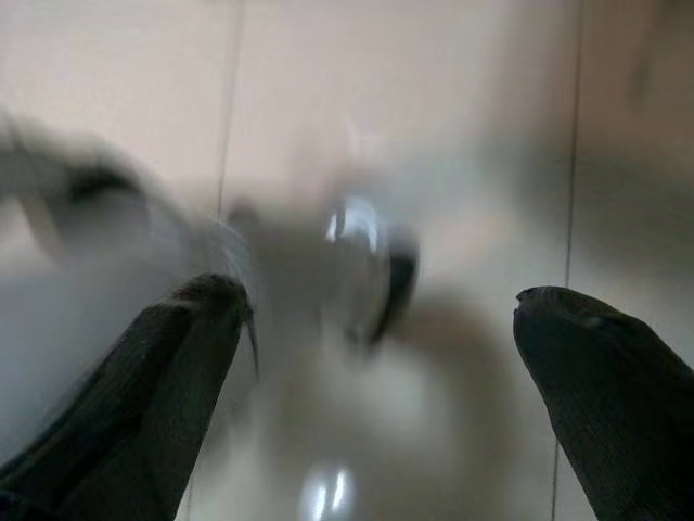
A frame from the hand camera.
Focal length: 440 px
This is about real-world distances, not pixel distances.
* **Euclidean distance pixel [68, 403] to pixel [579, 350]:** 8.3 cm.
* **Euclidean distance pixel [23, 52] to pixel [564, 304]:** 112.3 cm.
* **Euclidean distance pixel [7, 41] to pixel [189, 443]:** 113.8 cm.
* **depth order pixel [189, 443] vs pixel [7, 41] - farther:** Pixel [7, 41].
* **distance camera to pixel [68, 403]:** 6.2 cm.
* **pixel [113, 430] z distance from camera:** 5.7 cm.
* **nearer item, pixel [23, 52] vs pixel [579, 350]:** Pixel [579, 350].
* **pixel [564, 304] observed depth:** 8.7 cm.
